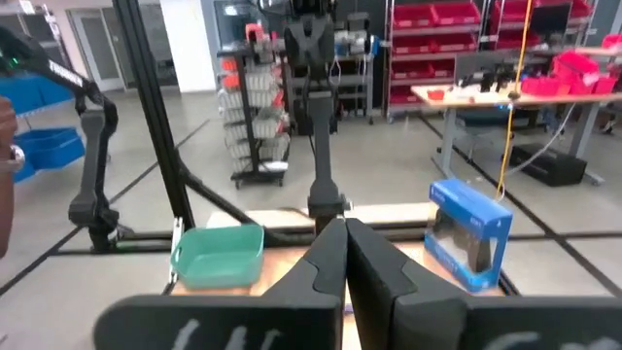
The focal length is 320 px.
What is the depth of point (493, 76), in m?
2.346
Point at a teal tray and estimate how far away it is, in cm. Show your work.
Pixel: (216, 255)
Opposite edges: (216, 227), (219, 288)
Apparent size = √((219 - 216)² + (288 - 227)²) = 61 px
Real size ≈ 14.7 cm
Distance from the camera = focal length × real size / apparent size = 320 × 14.7 / 61 = 77.1 cm
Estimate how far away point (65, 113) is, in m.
4.171
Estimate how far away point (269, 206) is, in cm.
242.4
